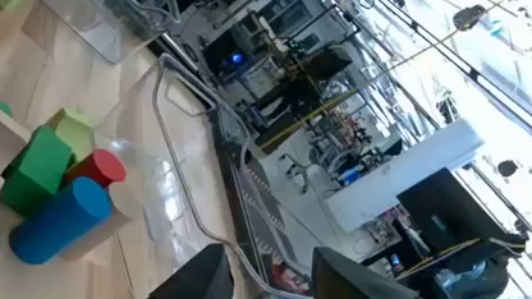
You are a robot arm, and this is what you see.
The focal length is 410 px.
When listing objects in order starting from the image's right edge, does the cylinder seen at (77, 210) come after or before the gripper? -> after
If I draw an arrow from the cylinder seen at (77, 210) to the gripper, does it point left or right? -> right
